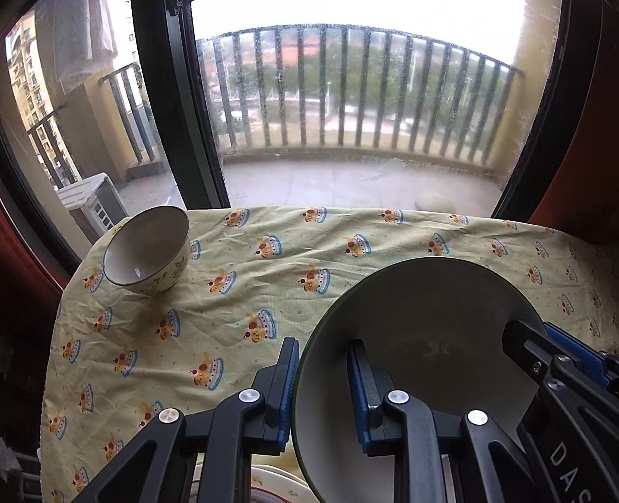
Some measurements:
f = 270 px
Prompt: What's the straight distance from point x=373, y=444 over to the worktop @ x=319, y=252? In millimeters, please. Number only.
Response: 290

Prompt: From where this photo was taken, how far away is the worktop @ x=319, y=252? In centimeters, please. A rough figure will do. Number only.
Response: 34

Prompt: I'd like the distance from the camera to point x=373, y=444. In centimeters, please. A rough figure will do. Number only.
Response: 6

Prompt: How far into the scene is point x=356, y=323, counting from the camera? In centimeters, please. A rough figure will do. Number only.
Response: 11

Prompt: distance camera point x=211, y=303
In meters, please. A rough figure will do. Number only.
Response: 0.30

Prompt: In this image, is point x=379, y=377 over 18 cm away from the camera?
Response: No

